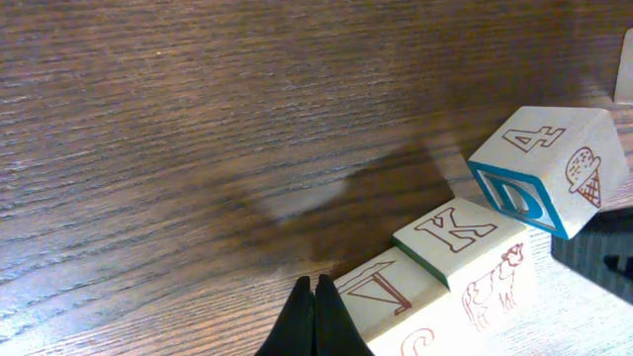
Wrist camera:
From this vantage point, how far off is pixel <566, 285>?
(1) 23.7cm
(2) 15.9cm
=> 2
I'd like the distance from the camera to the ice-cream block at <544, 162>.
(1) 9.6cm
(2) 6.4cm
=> 1
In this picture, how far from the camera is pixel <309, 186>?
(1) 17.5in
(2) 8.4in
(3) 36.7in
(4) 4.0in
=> 4
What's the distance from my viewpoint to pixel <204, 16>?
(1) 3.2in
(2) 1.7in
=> 1
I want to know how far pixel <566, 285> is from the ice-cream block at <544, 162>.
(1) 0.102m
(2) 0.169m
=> 1
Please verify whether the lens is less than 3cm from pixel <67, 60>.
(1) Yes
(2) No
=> 2
